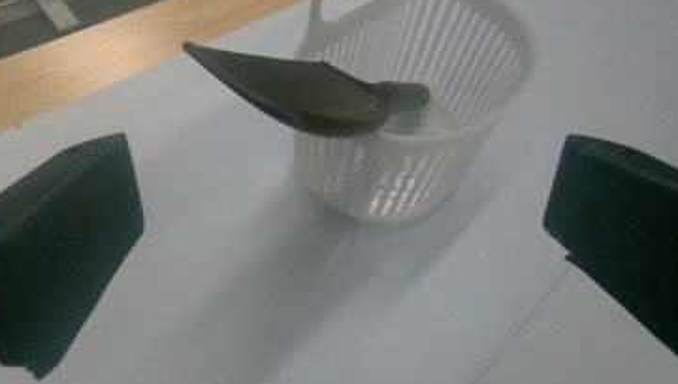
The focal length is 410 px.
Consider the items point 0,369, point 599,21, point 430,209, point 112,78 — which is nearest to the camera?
point 0,369

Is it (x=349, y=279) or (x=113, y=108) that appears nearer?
(x=349, y=279)

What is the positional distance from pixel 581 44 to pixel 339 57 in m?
0.278

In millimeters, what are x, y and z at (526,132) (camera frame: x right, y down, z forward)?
(140, -45, 313)

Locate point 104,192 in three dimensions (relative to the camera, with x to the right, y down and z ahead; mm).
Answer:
(-42, 0, 71)

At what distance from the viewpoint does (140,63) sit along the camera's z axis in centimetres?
32.8

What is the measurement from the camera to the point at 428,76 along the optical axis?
0.963ft

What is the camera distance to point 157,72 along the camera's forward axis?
0.299m

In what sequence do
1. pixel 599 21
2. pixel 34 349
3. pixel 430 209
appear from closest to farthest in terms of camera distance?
pixel 34 349 < pixel 430 209 < pixel 599 21

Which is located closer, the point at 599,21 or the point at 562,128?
the point at 562,128

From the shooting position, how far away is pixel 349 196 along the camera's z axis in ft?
0.750

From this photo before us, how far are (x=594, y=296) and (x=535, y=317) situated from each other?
0.042m

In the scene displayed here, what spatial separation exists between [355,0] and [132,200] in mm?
350

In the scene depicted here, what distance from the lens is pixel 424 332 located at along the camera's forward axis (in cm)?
22.3

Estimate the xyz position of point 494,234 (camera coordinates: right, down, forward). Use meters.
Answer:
(0.097, 0.027, 0.262)

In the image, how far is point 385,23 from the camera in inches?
9.43

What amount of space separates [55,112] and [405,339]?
0.269 meters

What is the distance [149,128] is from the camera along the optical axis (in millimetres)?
270

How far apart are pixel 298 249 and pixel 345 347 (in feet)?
0.196

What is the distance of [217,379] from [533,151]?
0.846 feet

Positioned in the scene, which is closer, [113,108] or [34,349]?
[34,349]

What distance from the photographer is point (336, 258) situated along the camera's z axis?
0.782 feet

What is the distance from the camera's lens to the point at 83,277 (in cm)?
6.7
